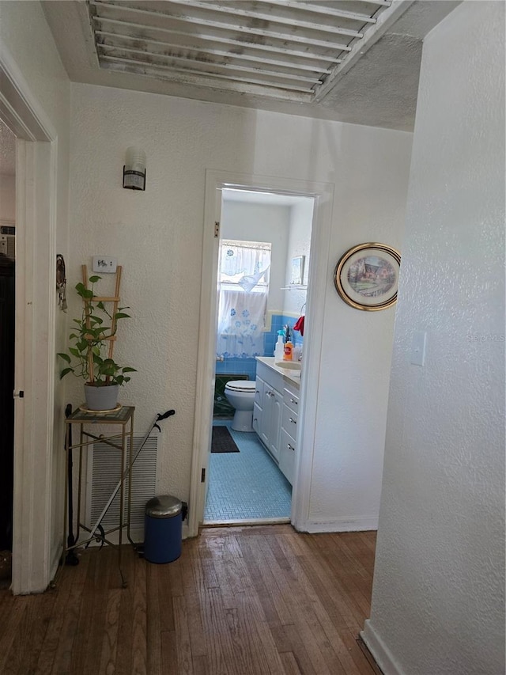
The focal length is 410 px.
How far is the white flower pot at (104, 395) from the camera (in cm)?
196.3
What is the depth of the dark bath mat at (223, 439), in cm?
398.8
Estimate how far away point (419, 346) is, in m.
1.45
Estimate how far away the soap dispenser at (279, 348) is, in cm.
448.4
